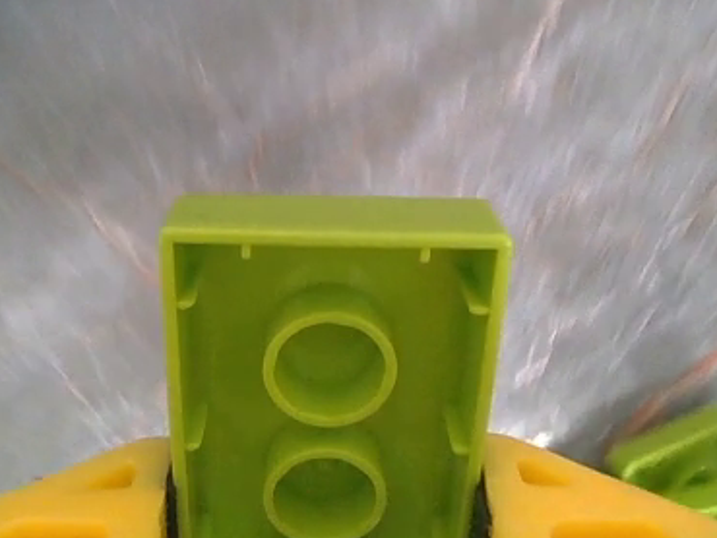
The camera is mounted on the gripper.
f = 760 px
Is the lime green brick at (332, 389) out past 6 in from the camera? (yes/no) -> No
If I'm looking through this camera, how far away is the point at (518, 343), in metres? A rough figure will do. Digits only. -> 0.19
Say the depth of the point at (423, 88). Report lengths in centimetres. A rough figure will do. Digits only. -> 17
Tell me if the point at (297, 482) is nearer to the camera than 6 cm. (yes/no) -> No
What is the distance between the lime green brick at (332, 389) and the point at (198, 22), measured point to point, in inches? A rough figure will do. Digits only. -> 4
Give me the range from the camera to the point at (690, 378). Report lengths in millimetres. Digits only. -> 195
